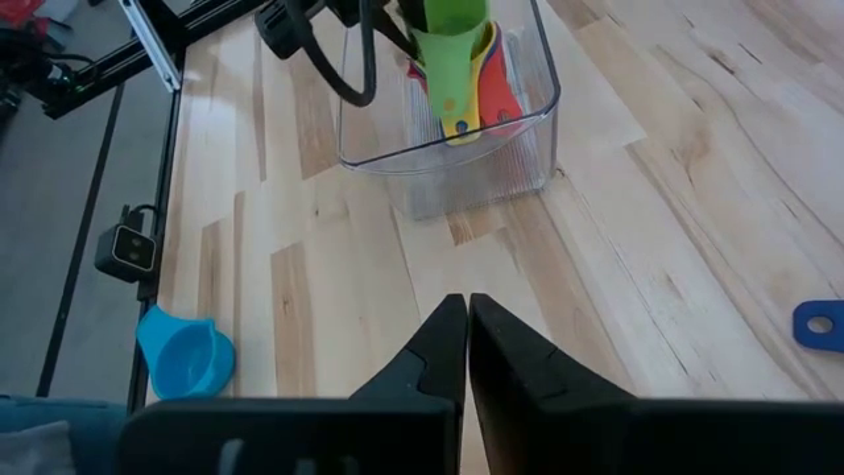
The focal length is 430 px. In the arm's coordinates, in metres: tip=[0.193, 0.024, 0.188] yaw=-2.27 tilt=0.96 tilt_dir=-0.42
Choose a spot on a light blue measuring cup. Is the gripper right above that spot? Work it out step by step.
Light blue measuring cup: at (189, 351)
Spot straight below the gripper: (559, 422)
Gap right in the image: about -0.298 m
Gap up in the image: about 0.067 m
Image right, in the arm's axes = (cos(yaw), sin(yaw)) = (cos(-2.27), sin(-2.27)) = (-0.644, -0.765)
Image up, in the arm's axes = (-sin(yaw), cos(yaw)) = (0.765, -0.644)
Move = gap right * image right + gap up * image up = -0.298 * (-0.644, -0.765) + 0.067 * (0.765, -0.644) = (0.243, 0.185) m
Goal = tip + move = (0.193, 0.024) + (0.243, 0.185) = (0.436, 0.209) m
Length of the move = sqrt(0.243^2 + 0.185^2) = 0.305 m
Lined up (within 0.02 m)? 0.305 >= 0.02, so no
